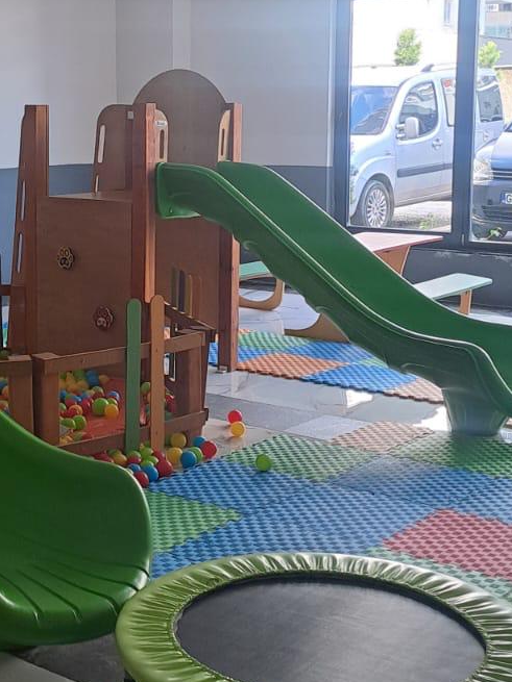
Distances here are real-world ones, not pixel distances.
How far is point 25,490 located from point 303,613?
999 millimetres

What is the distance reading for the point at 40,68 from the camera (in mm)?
9002

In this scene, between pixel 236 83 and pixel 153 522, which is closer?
pixel 153 522

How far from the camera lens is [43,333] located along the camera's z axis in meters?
5.63

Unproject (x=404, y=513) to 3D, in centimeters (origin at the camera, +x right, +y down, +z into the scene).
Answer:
(52, 62, 422)

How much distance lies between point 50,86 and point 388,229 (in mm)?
2960

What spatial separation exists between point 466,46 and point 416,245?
150 cm

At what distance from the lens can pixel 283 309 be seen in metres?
8.36

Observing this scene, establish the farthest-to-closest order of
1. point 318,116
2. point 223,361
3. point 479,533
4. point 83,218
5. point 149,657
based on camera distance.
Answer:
point 318,116, point 223,361, point 83,218, point 479,533, point 149,657

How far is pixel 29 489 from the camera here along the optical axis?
3.35 m

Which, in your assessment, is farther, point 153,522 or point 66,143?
point 66,143

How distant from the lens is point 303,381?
6260 millimetres

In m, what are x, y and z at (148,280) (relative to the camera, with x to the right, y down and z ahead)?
(-0.49, -0.28, 5.22)

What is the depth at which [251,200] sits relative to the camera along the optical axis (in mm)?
6213

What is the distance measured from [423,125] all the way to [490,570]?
5.65 metres

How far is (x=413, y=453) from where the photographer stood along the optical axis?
498cm

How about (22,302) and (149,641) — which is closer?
(149,641)

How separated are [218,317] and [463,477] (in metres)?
2.14

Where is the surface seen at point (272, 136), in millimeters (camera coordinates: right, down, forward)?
(130, -1666, 9282)

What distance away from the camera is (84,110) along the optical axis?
947cm

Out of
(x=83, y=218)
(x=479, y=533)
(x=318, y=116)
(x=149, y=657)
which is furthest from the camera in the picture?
(x=318, y=116)

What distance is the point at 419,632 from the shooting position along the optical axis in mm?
2708

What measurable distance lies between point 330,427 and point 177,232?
1623mm
